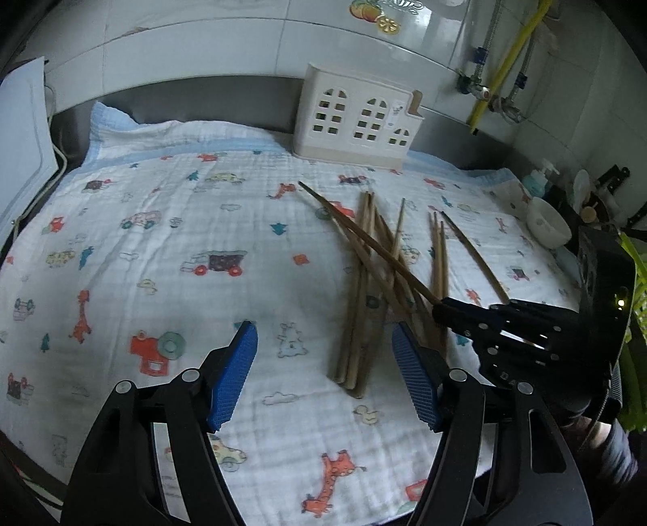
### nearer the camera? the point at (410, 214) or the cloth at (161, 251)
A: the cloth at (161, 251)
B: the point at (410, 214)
A

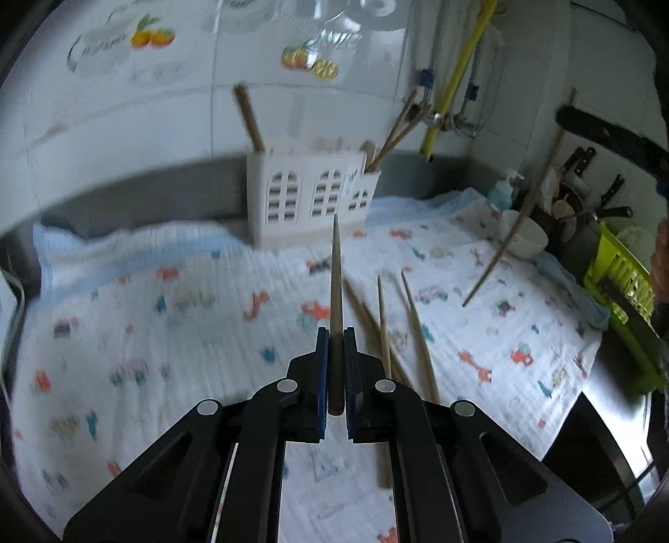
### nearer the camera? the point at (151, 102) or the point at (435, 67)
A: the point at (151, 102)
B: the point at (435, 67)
A

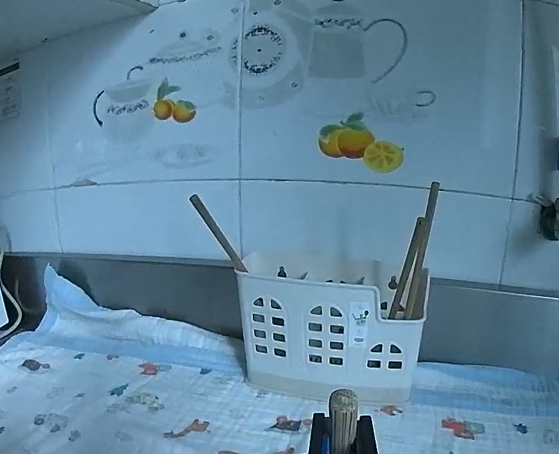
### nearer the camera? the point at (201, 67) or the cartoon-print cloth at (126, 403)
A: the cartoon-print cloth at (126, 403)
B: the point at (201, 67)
A

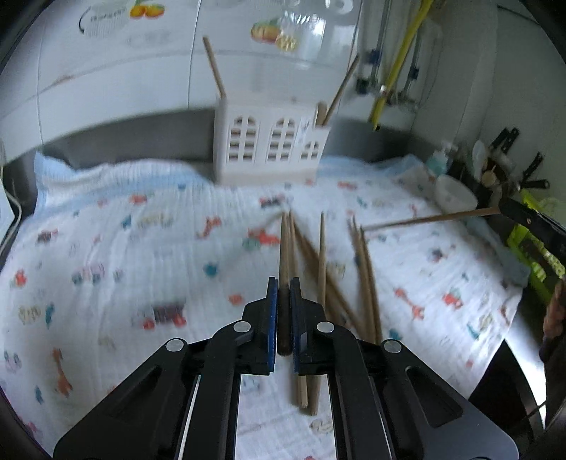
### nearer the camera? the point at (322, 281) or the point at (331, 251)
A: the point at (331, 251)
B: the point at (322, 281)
B

